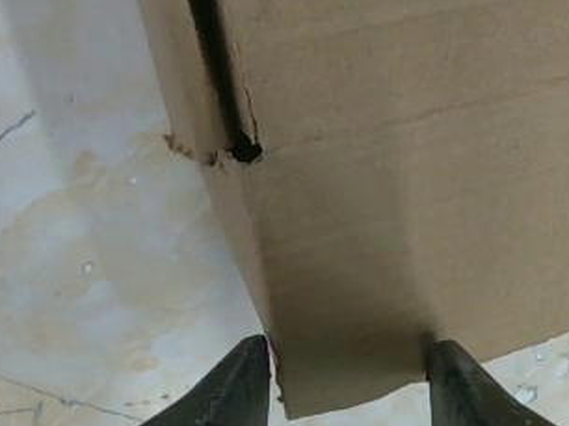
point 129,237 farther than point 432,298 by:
1.7 inches
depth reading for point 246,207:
5.2 inches
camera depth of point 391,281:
5.6 inches
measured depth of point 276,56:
5.0 inches
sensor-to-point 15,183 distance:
7.1 inches
